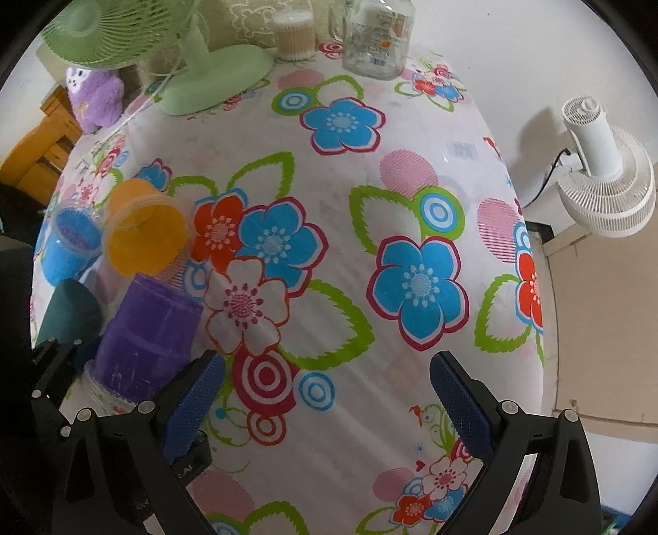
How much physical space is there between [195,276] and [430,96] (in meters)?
0.325

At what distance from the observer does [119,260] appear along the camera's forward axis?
144 millimetres

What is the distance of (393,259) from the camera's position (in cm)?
18.3

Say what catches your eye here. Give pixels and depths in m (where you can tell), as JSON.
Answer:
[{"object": "white floor fan", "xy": [605, 181]}, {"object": "flowered white tablecloth", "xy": [354, 173], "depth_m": 0.201}]

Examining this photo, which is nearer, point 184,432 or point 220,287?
point 184,432

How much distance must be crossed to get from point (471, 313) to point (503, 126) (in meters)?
0.551

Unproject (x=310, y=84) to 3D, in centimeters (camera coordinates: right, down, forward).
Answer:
(-2.0, -23.7, 23.7)

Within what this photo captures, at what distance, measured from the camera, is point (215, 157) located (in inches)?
8.42

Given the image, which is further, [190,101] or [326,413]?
[190,101]

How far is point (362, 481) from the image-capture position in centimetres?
14.5

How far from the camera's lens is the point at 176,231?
0.589 ft

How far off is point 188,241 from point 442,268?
206 millimetres

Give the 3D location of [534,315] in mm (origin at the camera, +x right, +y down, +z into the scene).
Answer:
(184, 30, 168)

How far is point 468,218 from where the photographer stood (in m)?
0.190

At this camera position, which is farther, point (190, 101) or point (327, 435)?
point (190, 101)

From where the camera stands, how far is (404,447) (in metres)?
0.150

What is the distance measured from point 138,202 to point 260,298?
4.43 inches

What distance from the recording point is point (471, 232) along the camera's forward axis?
0.187 m
